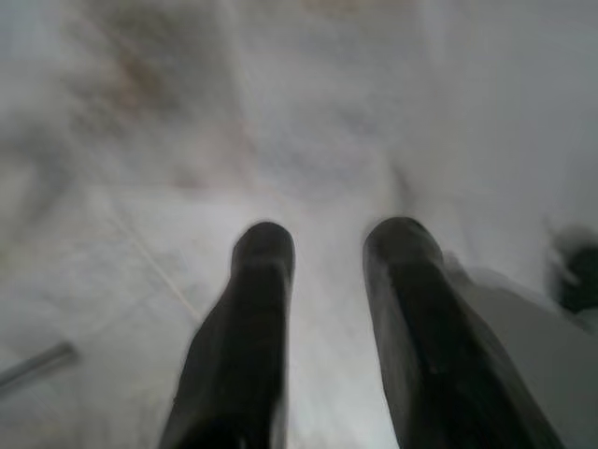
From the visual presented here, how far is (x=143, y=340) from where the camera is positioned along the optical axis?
0.687 metres

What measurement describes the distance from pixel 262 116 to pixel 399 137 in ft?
0.724

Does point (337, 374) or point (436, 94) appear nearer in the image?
point (436, 94)

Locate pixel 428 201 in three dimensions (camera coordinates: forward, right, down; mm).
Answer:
(590, 197, -35)

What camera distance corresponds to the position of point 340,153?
0.602 m

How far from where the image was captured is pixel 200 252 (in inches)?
25.53

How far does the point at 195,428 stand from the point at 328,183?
53.5 cm

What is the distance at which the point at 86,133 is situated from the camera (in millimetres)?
670

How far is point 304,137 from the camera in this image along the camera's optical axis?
0.607 m

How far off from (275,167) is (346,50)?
21.4cm

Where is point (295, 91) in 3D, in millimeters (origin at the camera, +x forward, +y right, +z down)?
(603, -10, -211)

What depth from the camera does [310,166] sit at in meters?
0.609

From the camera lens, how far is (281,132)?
2.005 feet

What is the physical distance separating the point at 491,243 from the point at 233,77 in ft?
1.593

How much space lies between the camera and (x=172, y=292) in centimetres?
66.4

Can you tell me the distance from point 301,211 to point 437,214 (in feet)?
0.703

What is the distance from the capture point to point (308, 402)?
654 mm

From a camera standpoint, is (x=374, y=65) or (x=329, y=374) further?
(x=329, y=374)

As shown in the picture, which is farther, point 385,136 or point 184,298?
point 184,298

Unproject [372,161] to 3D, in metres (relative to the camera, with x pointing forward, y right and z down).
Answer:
(0.596, 0.111, -0.098)

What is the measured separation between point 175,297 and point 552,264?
0.616 metres
